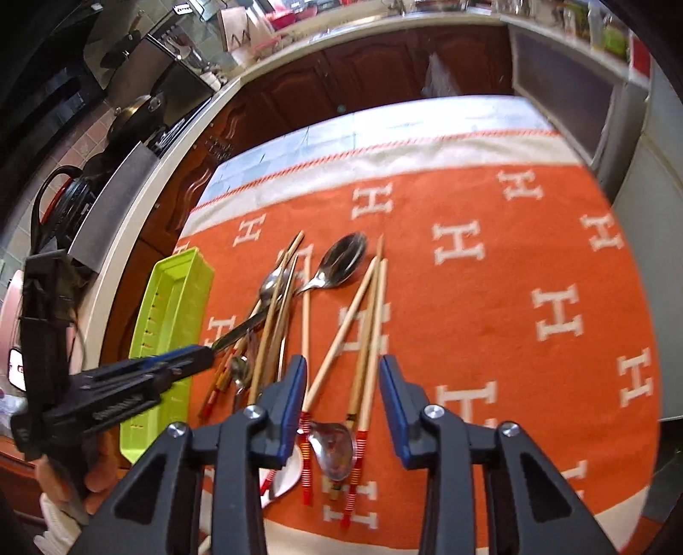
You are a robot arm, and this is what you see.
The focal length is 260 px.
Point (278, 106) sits eighty-eight centimetres from the camera.
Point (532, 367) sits sixteen centimetres from the camera.
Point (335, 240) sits twenty-seven centimetres from the camera.
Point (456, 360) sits eighteen centimetres from the camera.
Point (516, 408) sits fifteen centimetres from the camera.
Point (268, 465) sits seven centimetres from the camera.
